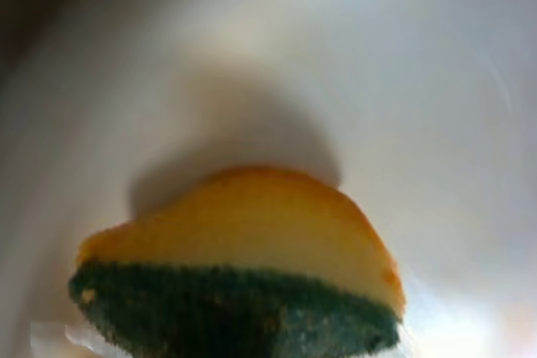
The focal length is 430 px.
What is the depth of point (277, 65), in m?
0.073
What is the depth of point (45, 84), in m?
0.067
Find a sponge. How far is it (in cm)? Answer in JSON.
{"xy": [241, 288], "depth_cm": 7.0}
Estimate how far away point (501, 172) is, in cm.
8.7
